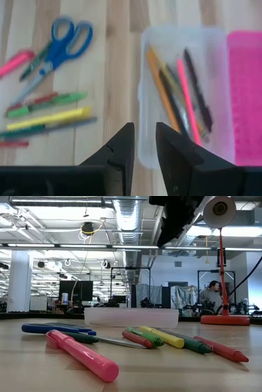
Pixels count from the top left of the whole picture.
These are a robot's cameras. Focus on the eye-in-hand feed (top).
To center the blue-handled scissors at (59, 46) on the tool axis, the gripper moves 13 centimetres left and 3 centimetres up.
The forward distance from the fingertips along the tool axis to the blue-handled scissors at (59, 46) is 22 centimetres.
